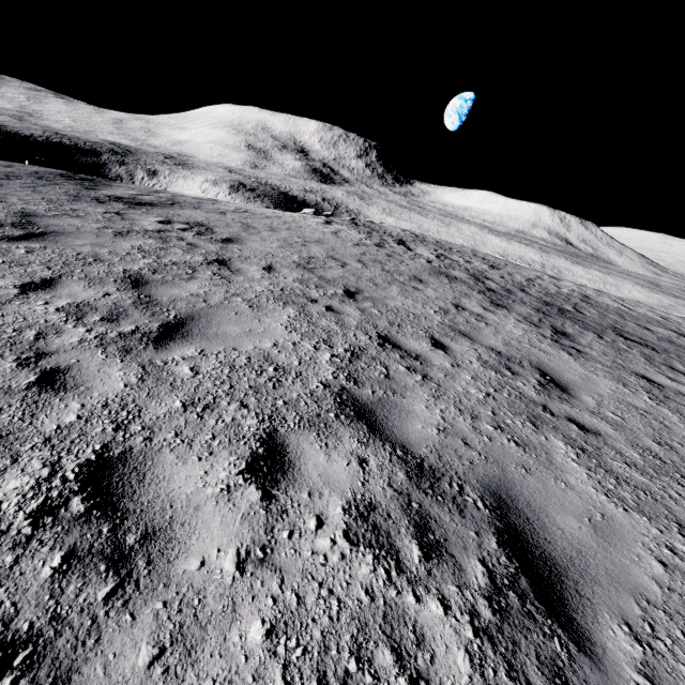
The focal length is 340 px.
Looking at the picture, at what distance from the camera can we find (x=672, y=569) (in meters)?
2.60

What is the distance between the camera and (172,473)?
91.0 inches

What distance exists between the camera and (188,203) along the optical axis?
1335 centimetres

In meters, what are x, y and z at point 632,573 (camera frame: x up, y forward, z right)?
(-1.66, 2.47, 2.09)

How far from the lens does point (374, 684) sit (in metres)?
1.54

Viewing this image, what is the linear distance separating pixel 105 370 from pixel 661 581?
15.7 ft

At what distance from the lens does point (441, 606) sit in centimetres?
191

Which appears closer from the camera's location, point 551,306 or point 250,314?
point 250,314

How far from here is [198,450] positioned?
100 inches

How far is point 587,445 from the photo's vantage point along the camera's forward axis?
13.2 ft

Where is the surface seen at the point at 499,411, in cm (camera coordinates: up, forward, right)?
(-86, 425, 194)

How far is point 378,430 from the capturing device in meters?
3.25

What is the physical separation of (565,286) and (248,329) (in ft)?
66.1

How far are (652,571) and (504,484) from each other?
1.09 m

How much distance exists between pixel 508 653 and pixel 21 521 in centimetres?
266

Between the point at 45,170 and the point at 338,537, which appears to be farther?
the point at 45,170

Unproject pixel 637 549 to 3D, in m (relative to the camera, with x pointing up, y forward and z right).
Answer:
(-1.63, 2.70, 2.32)

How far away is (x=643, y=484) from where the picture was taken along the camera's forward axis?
358 cm

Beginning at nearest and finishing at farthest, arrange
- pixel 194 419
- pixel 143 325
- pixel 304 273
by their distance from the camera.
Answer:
pixel 194 419
pixel 143 325
pixel 304 273

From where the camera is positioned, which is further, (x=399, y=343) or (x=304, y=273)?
(x=304, y=273)

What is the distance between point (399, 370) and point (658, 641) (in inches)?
122

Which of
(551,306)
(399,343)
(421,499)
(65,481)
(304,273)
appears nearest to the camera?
(65,481)

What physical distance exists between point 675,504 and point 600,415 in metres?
1.68
